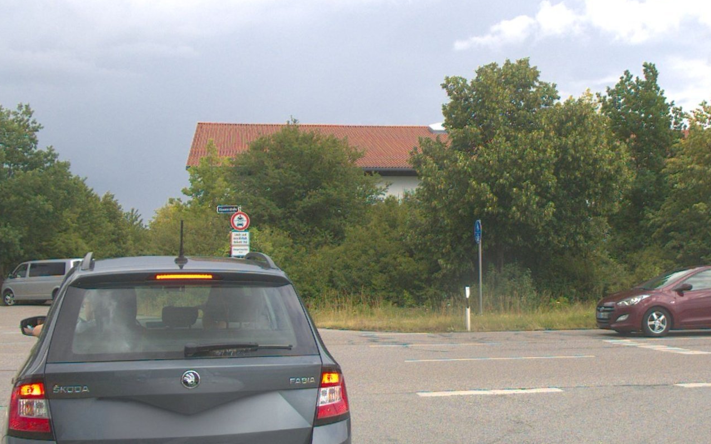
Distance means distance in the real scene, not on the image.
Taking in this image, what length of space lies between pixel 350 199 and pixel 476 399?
89.3 ft

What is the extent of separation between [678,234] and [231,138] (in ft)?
95.3

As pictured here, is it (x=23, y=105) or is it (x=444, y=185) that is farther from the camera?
(x=23, y=105)

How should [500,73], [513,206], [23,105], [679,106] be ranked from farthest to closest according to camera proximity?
[23,105]
[679,106]
[500,73]
[513,206]

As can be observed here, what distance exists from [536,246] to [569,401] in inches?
858

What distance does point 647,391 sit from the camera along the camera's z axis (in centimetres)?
951

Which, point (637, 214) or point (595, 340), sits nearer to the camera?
point (595, 340)

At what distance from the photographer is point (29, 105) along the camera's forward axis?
45801 mm

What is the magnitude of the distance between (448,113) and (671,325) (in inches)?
618

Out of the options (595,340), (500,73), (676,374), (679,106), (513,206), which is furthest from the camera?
(679,106)

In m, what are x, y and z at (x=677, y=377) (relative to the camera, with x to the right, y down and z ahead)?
(3.89, 1.79, 10.70)

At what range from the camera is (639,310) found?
61.7ft

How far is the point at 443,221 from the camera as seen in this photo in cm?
2963

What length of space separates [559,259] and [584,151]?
6.03 meters

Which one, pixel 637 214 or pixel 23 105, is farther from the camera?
pixel 23 105

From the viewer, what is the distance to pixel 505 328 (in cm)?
2129

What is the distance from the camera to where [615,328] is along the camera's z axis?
832 inches

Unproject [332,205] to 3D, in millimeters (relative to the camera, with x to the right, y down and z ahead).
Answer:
(-933, -650, 36799)

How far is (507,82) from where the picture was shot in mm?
31064

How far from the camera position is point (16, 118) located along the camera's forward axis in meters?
45.5

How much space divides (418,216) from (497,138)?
7196mm

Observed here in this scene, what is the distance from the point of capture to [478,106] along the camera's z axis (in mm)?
30535

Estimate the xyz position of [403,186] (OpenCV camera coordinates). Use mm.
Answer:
(2511, -1779, 46960)
